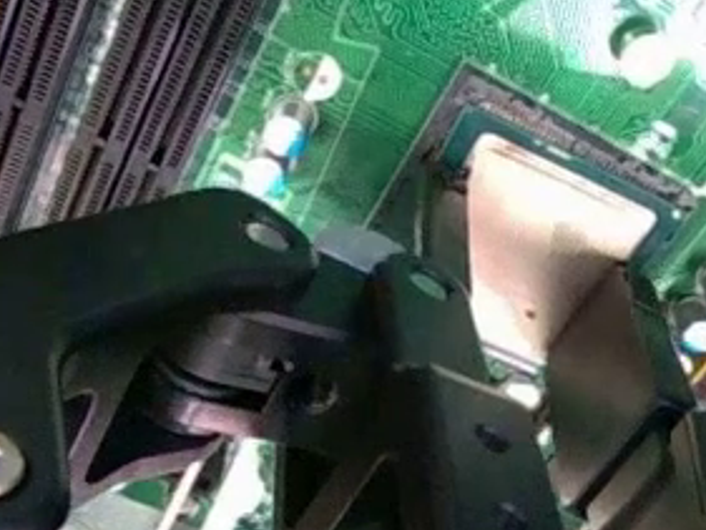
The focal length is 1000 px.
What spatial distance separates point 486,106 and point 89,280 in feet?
0.242

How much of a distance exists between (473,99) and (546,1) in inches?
0.67

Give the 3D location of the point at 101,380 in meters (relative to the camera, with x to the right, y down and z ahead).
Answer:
(-0.024, 0.011, 0.096)

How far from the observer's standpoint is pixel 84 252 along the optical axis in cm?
9.6

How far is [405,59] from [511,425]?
70 millimetres

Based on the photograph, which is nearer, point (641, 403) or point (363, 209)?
point (641, 403)

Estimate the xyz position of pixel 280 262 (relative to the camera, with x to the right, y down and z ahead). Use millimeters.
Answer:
(-8, 0, 109)

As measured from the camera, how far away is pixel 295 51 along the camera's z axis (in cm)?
14.8

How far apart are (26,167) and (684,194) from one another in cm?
10.0

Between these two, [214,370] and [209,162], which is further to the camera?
[209,162]

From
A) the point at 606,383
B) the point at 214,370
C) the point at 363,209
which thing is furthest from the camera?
the point at 363,209

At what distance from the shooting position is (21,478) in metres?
0.070

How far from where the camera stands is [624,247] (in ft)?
0.505

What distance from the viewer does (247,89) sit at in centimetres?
15.1

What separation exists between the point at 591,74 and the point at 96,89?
0.072 metres

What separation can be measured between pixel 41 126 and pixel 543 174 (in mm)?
74

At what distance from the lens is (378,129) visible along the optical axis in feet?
0.501

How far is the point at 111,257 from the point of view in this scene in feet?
0.318

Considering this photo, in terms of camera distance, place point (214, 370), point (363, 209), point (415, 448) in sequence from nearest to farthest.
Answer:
1. point (415, 448)
2. point (214, 370)
3. point (363, 209)

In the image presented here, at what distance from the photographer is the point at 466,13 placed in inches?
5.61

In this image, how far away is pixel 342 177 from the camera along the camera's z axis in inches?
6.18

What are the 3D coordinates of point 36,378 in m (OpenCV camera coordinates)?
(-0.024, 0.009, 0.079)

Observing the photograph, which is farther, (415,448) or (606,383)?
(606,383)
